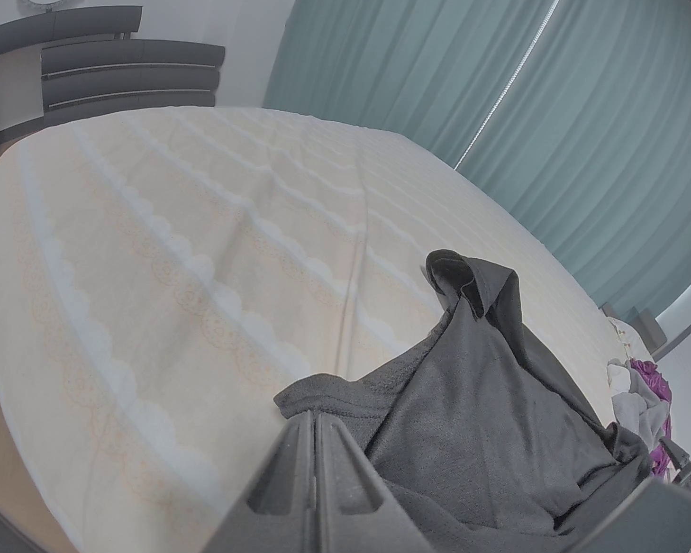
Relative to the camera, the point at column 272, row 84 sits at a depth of 172.1 centimeters.
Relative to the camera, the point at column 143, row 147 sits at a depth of 21.0 centimeters.
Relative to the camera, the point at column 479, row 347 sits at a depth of 19.6 centimeters.
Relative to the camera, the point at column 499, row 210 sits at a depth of 95.9 centimeters.
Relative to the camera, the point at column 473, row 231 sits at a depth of 47.5 centimeters.
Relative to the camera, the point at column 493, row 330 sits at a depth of 24.0 centimeters.
